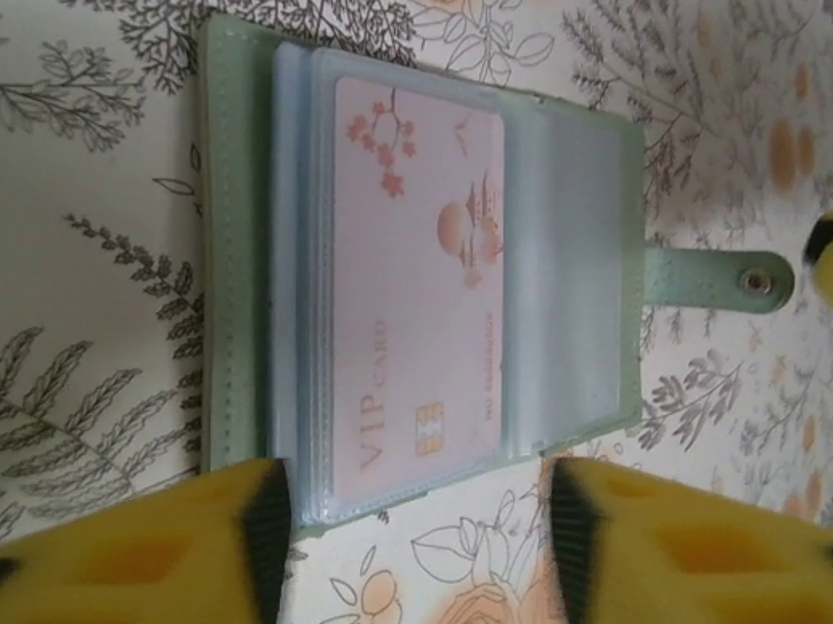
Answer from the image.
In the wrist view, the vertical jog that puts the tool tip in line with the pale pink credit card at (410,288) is 0.004 m up.
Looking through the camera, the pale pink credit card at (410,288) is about 0.140 m away.
